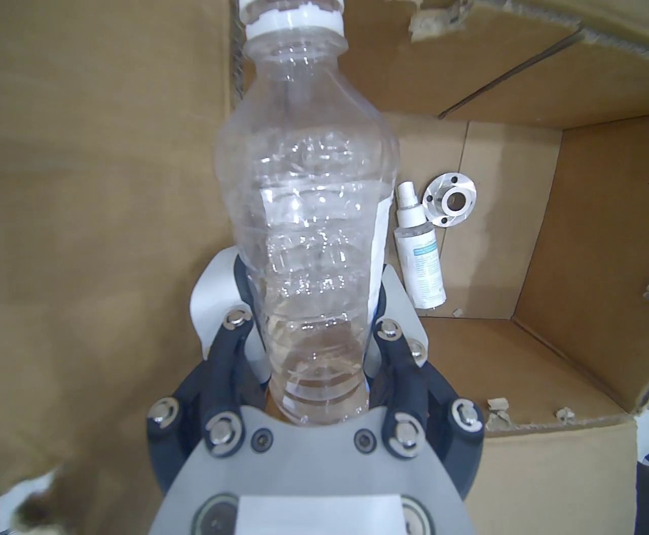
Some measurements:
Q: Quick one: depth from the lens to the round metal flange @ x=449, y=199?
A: 26.6 cm
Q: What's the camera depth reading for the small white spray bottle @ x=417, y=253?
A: 27.1 cm
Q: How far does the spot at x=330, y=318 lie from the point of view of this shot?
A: 9.5 cm
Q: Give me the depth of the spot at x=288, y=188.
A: 7.5 cm
